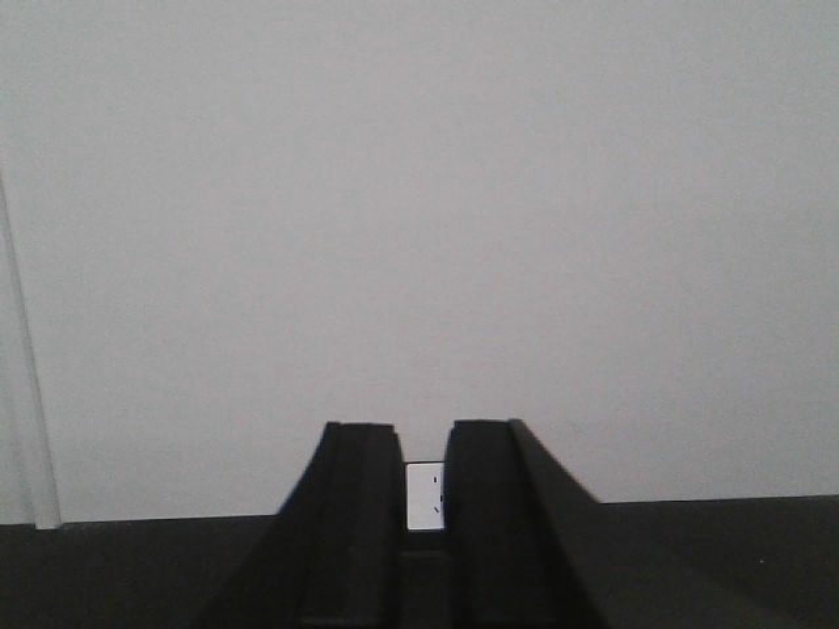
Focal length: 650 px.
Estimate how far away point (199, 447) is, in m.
0.828
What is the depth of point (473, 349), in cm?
81.2
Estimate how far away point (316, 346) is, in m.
0.803
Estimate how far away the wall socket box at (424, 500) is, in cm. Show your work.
True size ≈ 8.3 cm
Opposite edges: (424, 463), (425, 530)
Apparent size = √((425 − 424)² + (530 − 463)²) = 67 px
Distance from the camera = focal length × true size / apparent size = 650 × 8.3 / 67 = 80.5 cm
